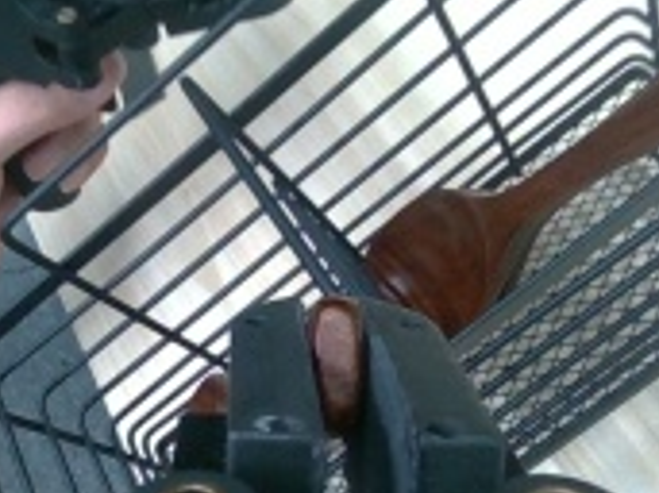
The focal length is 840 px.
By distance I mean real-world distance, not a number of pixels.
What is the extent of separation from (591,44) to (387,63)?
0.256 feet

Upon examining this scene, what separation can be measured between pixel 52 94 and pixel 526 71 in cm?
17.2

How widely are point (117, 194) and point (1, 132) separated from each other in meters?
0.135

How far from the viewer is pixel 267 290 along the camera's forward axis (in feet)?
1.076

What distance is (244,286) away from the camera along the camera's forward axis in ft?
1.100

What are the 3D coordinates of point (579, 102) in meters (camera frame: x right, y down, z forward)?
(0.079, -0.046, 0.282)

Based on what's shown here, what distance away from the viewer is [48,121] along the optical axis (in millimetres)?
252

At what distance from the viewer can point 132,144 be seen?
392 mm

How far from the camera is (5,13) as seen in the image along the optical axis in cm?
22.5

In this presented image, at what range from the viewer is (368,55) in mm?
329

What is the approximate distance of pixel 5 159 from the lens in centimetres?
26.5

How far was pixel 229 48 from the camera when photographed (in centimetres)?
39.1

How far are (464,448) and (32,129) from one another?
0.213 m

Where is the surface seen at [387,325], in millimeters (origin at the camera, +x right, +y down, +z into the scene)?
(7, 10, 105)

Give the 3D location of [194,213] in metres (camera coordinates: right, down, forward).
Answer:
(-0.055, -0.013, 0.334)

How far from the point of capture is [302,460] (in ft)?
0.251
